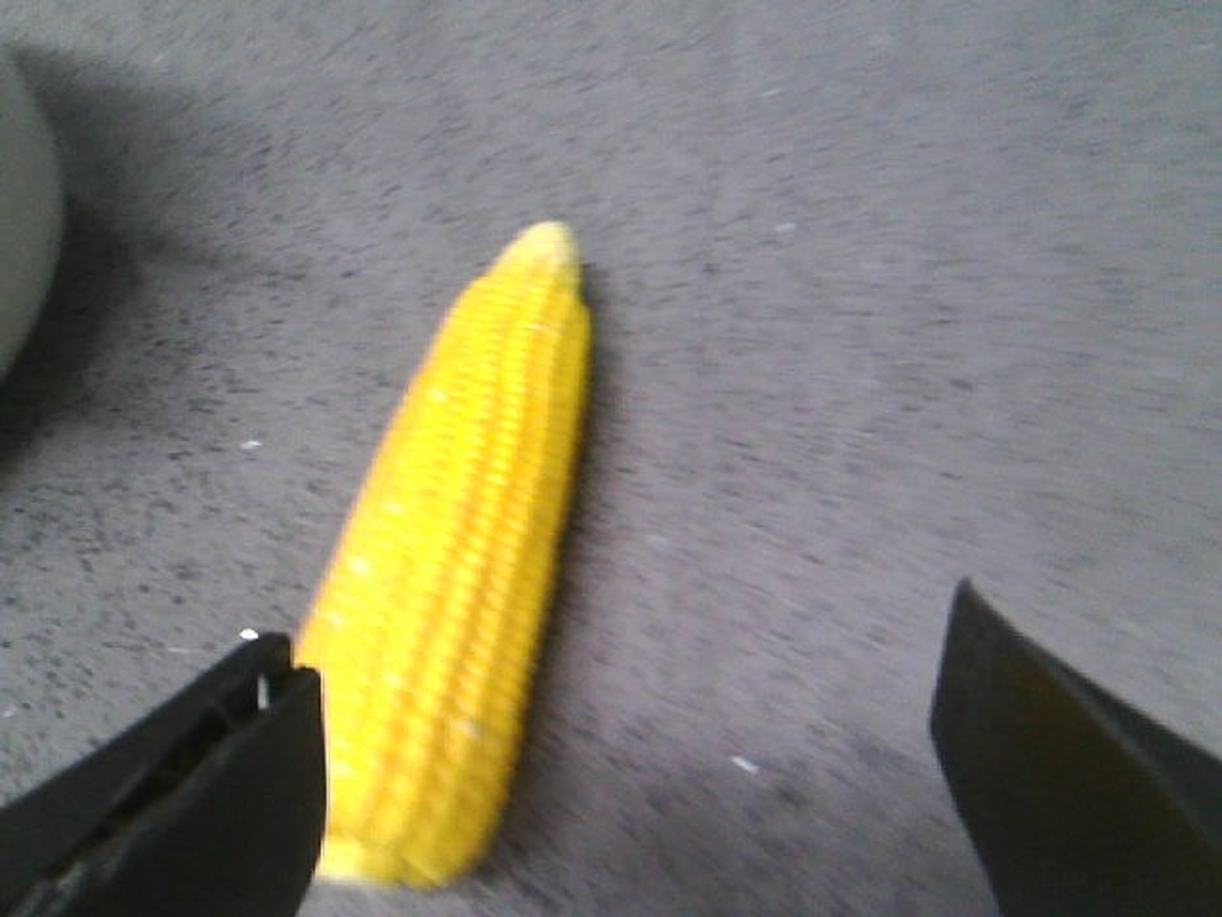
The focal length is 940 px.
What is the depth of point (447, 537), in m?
0.21
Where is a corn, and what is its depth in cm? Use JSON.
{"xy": [422, 629], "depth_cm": 19.7}
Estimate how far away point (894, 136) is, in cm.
35.5
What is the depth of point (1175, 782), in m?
0.08
